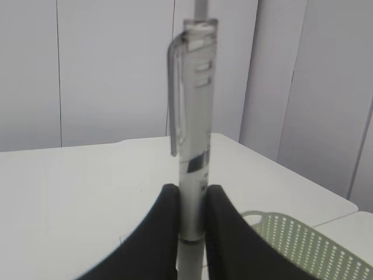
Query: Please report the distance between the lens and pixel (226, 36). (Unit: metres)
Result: 1.187 metres
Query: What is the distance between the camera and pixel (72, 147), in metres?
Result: 0.883 metres
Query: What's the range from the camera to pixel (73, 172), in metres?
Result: 0.727 metres
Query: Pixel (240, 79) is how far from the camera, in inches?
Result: 51.0 inches
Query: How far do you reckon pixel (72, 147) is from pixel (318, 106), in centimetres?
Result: 85.9 centimetres
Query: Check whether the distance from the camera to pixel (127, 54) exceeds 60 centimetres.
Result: yes
